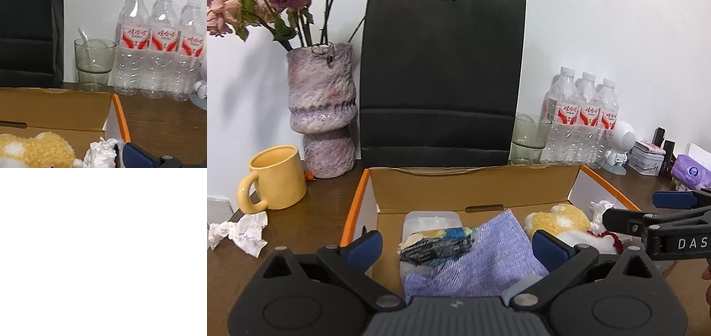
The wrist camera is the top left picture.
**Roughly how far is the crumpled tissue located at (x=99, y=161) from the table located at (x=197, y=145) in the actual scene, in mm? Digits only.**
211

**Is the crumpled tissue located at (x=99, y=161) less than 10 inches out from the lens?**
yes

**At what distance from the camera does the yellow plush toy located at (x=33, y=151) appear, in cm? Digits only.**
20.1

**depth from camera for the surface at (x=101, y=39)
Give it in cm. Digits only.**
46.2

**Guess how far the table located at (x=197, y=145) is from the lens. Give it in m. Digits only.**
0.328

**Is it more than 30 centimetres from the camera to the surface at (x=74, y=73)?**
yes

